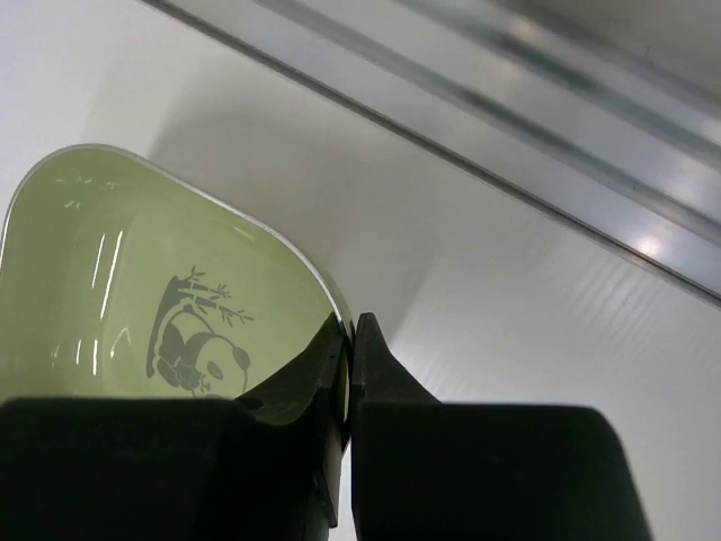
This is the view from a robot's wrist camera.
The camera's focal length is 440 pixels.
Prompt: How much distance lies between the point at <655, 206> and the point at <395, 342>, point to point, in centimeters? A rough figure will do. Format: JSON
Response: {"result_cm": 13}

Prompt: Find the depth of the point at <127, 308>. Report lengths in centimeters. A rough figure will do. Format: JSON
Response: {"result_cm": 20}

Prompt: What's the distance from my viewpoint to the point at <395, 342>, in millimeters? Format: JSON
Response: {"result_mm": 212}

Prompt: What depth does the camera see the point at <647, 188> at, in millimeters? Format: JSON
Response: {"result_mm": 201}

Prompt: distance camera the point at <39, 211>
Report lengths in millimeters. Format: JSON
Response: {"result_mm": 173}

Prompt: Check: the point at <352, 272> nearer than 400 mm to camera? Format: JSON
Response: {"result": true}

